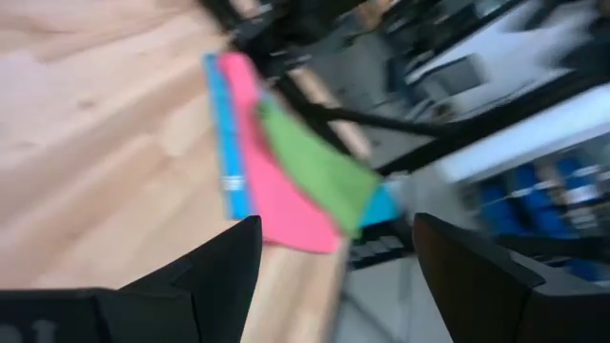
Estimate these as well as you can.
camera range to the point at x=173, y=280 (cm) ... 6.1
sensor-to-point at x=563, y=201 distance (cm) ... 400.9
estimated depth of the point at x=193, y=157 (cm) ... 40.8
